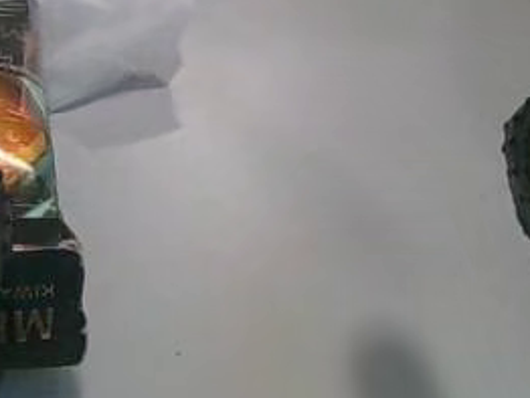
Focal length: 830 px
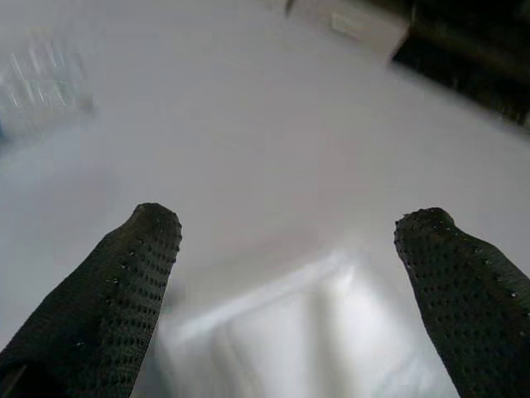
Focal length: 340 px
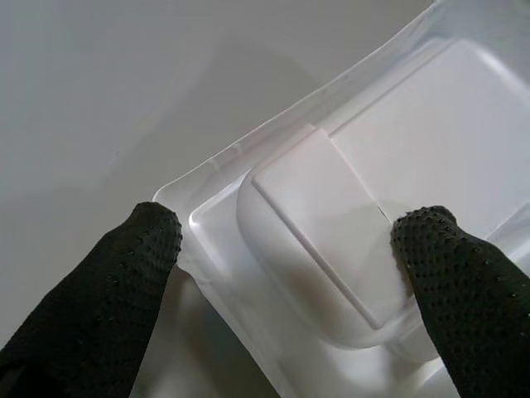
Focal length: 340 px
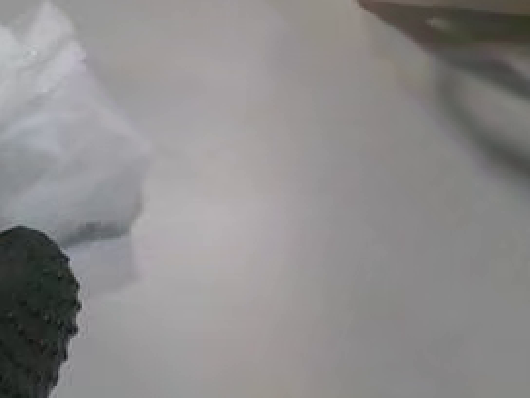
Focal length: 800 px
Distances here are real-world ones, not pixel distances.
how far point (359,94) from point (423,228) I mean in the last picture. Roughly 2.3 inches.
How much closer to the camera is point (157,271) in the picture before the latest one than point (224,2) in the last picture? 7.9 inches.
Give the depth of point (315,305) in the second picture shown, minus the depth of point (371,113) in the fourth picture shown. -1.5 inches.
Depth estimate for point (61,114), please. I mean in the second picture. Roughly 8.8 inches.
